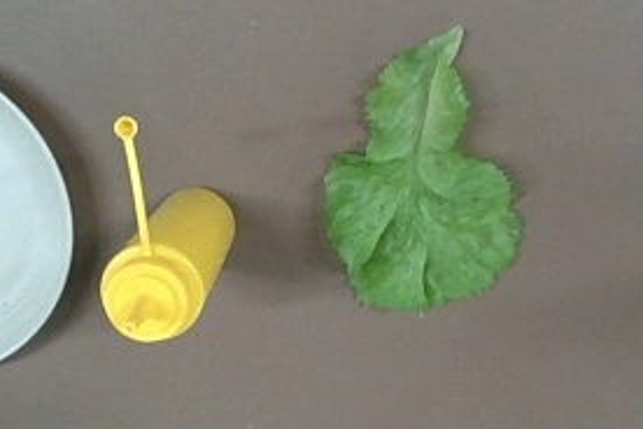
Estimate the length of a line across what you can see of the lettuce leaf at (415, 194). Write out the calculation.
True size ≈ 14.2 cm
Edge pixels: (377, 80), (451, 301)
Size in pixels = √((451 - 377)² + (301 - 80)²) = 233 px
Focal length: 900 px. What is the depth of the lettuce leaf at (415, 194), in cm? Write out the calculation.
Depth = focal length · true size / size in pixels = 900 · 14.2 / 233 = 54.8 cm
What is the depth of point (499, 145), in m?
0.543
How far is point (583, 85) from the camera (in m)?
0.534
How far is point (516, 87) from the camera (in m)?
0.534
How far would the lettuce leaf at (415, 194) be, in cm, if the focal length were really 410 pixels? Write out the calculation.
Depth = focal length · true size / size in pixels = 410 · 14.2 / 233 = 25.0 cm
